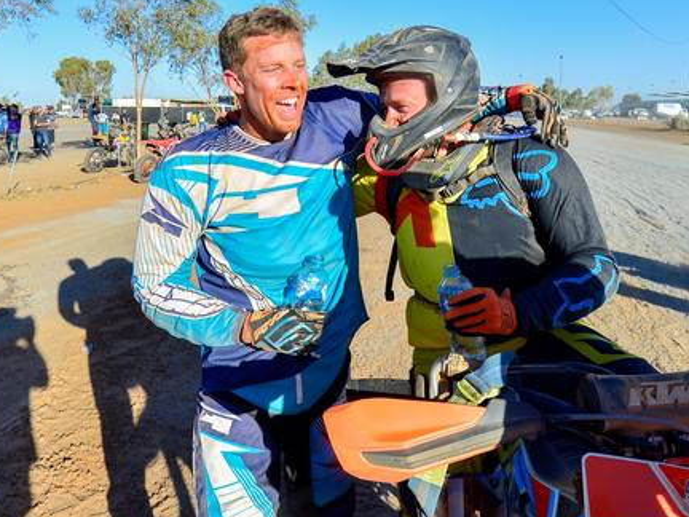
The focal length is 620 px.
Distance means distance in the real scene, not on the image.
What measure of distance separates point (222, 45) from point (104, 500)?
249 cm

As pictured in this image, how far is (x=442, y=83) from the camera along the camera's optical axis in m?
1.96

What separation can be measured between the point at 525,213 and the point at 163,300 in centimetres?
122

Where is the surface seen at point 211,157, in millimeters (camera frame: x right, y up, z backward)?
(-464, 353, -2153)

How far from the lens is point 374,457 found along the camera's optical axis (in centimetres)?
122

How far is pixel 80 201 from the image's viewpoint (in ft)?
46.0

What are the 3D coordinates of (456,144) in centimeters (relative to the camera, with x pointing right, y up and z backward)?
(36, 37, -199)

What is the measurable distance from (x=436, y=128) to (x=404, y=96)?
17 cm

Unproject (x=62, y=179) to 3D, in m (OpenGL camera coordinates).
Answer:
(-8.28, 2.33, -18.20)

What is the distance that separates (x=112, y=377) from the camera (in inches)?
189

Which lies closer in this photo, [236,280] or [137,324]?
[236,280]

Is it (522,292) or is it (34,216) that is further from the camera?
(34,216)

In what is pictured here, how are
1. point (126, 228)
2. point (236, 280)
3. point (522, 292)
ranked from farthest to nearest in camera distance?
point (126, 228)
point (236, 280)
point (522, 292)

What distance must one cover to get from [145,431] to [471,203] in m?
2.92

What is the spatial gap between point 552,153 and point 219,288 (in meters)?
1.23

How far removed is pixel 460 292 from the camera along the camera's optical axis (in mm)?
1803

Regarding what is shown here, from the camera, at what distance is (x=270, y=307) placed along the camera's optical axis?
222 centimetres

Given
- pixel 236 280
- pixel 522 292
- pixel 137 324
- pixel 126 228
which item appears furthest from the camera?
pixel 126 228

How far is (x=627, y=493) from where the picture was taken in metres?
1.02

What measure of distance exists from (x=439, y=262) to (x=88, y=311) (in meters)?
5.15

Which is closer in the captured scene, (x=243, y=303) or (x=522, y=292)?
(x=522, y=292)

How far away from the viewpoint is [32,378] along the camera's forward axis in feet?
15.7

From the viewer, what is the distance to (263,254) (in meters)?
2.18
